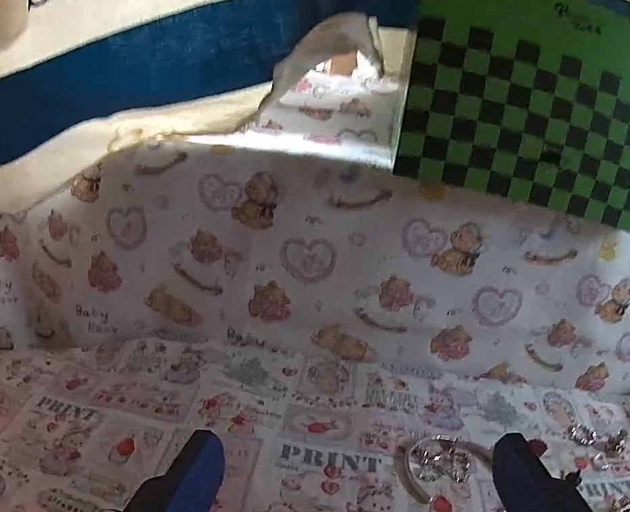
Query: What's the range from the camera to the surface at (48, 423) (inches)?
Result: 8.1 in
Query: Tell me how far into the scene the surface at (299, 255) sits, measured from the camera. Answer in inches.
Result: 10.6 in
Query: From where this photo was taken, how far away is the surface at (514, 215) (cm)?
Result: 23.9 cm
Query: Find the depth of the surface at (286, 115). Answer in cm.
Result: 34.7 cm
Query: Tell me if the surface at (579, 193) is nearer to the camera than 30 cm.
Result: yes
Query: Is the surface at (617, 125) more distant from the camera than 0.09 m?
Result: yes
